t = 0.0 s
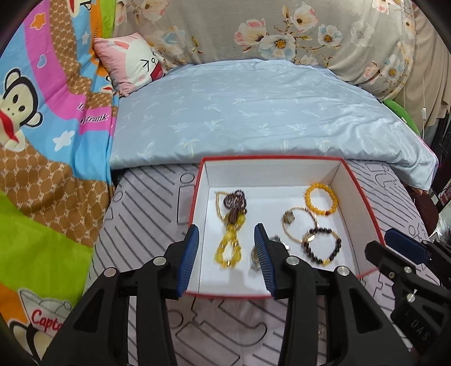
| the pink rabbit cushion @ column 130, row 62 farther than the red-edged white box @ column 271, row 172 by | 27.5 cm |
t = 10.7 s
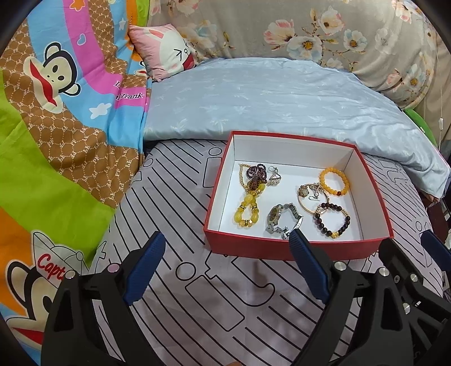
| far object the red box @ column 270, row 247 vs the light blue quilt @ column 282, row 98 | the light blue quilt |
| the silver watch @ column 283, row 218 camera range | 23.1 cm |
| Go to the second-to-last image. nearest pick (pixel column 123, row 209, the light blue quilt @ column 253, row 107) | pixel column 123, row 209 |
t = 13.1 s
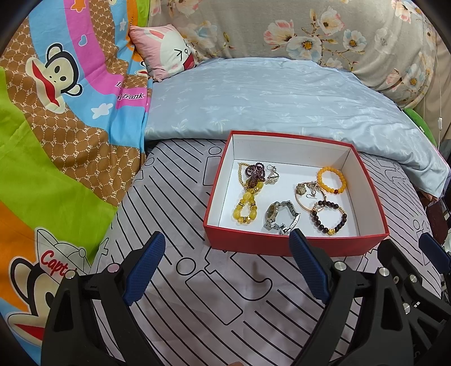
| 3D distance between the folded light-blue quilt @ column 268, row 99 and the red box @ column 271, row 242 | 41.1 cm |
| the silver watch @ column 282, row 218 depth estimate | 23.6 cm |
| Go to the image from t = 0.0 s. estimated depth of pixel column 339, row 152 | 30.2 cm |
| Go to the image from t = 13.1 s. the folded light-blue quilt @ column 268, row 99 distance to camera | 44.0 cm |
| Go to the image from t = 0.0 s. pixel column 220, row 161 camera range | 25.0 cm |
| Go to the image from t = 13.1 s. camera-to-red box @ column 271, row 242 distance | 16.8 cm |
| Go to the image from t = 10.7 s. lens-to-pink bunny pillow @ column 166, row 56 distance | 62.4 cm |
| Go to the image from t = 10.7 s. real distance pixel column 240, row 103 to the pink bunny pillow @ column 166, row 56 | 54.8 cm |
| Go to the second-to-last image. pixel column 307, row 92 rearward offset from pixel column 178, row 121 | 12.2 cm |
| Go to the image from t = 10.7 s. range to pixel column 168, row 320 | 14.6 cm |
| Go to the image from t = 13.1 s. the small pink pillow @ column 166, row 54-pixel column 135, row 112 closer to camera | pixel column 135, row 112 |
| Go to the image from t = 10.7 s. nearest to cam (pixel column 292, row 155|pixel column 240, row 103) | pixel column 292, row 155 |
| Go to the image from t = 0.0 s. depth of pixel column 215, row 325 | 14.8 cm |
